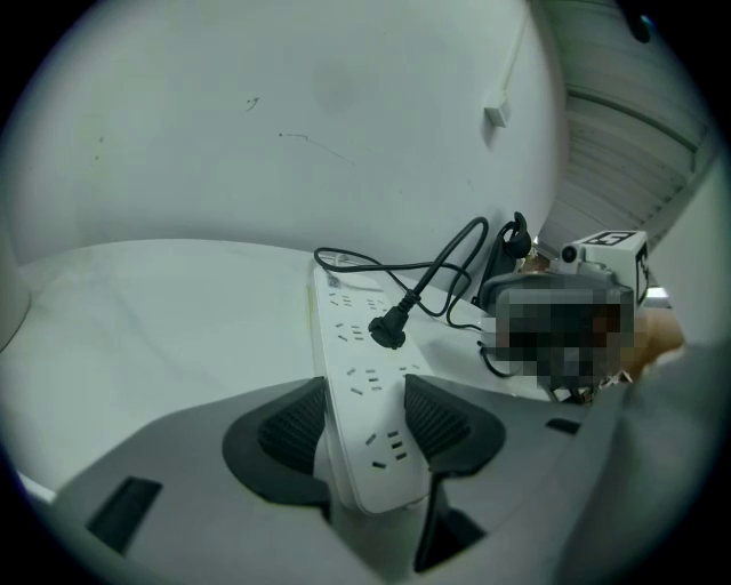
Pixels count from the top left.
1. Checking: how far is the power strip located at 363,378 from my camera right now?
102 millimeters
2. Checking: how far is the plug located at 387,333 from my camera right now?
124 millimeters
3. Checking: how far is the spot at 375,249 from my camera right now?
419 millimeters
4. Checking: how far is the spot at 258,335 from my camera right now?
133 millimeters
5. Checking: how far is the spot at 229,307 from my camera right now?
141 millimeters
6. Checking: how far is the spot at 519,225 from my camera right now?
568 millimeters
